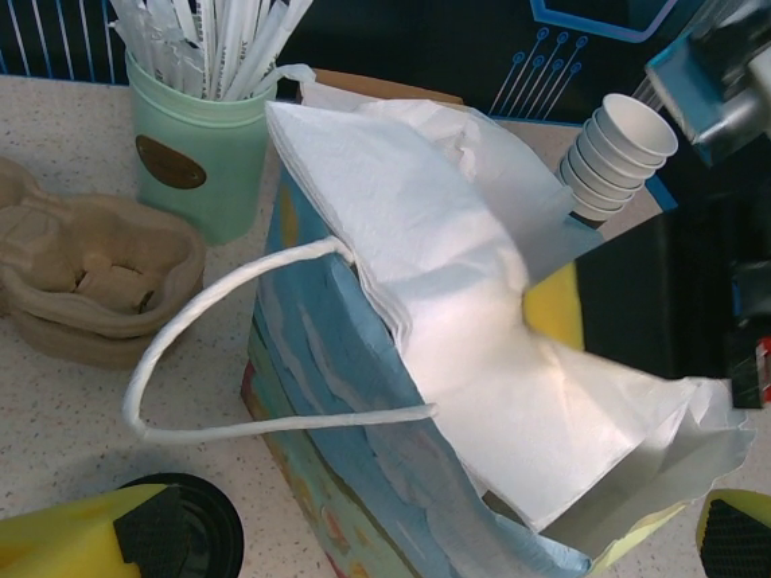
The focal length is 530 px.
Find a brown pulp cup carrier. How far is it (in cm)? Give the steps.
Pixel: (97, 268)
Opposite edges: (56, 357), (109, 197)
Size in pixels = √((109 − 56)² + (357 − 197)²) = 169 px
Physical size ≈ 11.5 cm
Distance = focal length × physical size / size in pixels = 530 × 11.5 / 169 = 36.1 cm
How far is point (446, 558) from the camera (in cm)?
21.0
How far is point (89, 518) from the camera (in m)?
0.077
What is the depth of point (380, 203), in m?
0.205
